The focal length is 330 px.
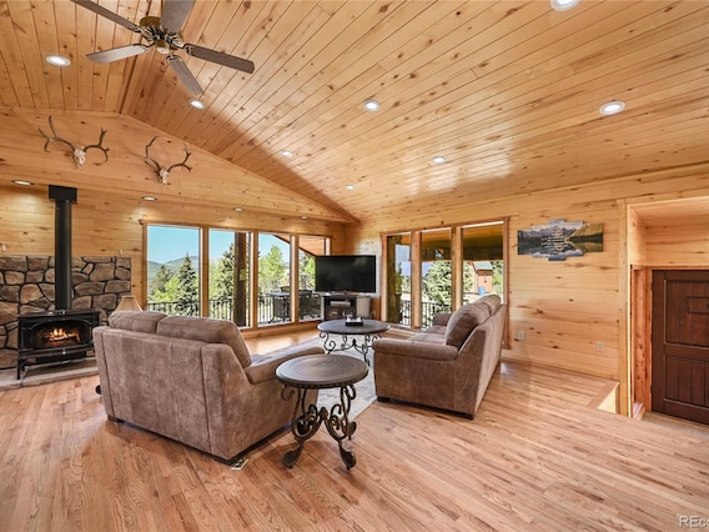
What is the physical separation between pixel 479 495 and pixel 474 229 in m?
4.32

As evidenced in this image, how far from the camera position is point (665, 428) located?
9.01ft

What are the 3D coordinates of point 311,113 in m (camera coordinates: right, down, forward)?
(-0.50, -1.78, 3.86)

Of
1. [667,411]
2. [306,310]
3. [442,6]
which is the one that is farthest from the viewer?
[306,310]

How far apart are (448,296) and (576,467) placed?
386 cm

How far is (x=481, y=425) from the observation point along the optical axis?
9.53ft

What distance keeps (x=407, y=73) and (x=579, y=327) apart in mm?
3758

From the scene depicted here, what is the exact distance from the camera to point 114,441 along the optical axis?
8.87 feet

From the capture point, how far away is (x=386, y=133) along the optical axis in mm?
3967

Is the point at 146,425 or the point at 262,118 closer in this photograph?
the point at 146,425

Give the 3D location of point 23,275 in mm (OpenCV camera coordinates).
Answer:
(-4447, 123, 4537)

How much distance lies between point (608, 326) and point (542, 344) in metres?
0.83

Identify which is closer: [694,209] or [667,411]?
[694,209]

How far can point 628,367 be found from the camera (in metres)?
3.94

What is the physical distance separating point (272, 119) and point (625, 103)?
11.9 ft

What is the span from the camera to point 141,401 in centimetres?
271

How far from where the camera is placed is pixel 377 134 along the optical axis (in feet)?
13.2

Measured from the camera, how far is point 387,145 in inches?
167

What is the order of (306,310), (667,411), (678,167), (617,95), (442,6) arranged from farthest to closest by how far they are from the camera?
1. (306,310)
2. (667,411)
3. (678,167)
4. (617,95)
5. (442,6)

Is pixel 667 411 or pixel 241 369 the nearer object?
pixel 241 369

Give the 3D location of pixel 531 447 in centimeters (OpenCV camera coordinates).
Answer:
(137, 141, 254)

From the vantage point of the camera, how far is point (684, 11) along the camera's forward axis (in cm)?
197

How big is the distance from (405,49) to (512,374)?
154 inches
